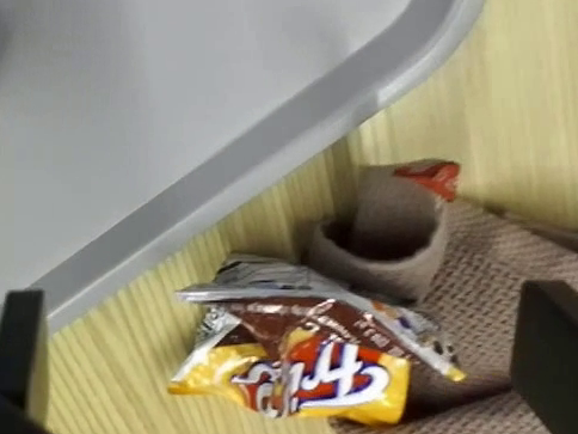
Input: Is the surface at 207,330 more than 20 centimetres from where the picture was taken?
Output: Yes
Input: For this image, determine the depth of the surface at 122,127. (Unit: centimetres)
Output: Approximately 35.2 centimetres.
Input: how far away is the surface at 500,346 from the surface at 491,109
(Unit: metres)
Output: They're about 0.109 metres apart.
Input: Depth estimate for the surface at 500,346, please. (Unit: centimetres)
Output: It's roughly 42.4 centimetres from the lens.
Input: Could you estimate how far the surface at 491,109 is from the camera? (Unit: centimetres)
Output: Close to 39.6 centimetres.
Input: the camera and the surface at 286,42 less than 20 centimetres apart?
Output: No
